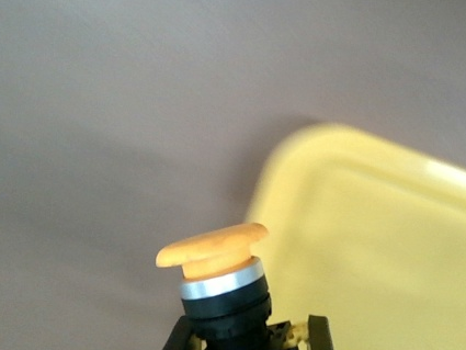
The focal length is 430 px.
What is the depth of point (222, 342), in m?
0.141
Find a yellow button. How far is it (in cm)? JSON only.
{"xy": [218, 252], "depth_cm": 14.5}
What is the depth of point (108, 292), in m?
0.258
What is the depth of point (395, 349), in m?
0.275
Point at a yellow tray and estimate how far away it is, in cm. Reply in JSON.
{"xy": [450, 277], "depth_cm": 26.5}
